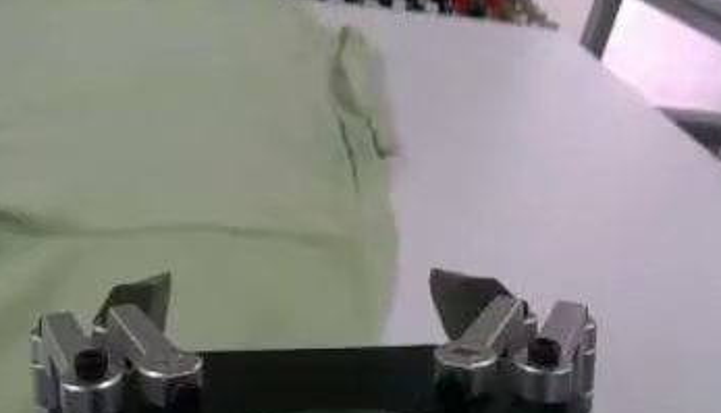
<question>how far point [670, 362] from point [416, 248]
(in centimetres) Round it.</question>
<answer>15 cm</answer>
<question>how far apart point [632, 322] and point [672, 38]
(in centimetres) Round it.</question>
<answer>236 cm</answer>
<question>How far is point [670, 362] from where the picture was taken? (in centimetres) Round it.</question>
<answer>38 cm</answer>
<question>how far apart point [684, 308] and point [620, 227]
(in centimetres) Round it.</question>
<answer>8 cm</answer>
